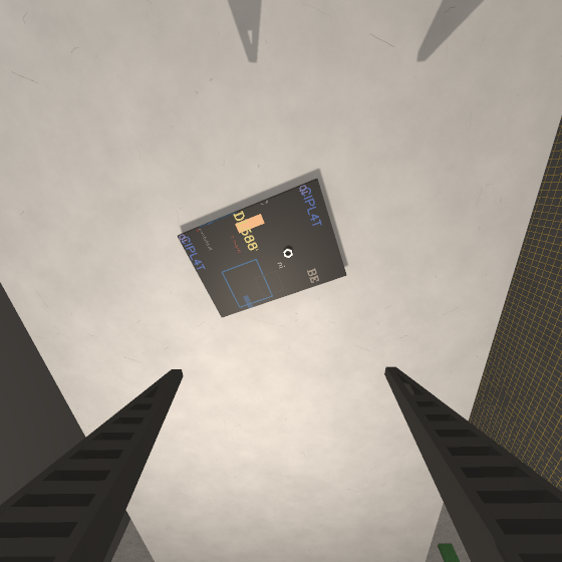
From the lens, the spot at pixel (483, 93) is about 24 centimetres away.
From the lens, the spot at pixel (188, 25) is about 22 centimetres away.
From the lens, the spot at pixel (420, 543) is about 56 centimetres away.
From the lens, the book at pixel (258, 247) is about 29 centimetres away.
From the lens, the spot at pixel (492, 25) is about 22 centimetres away.
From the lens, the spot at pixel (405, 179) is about 27 centimetres away.
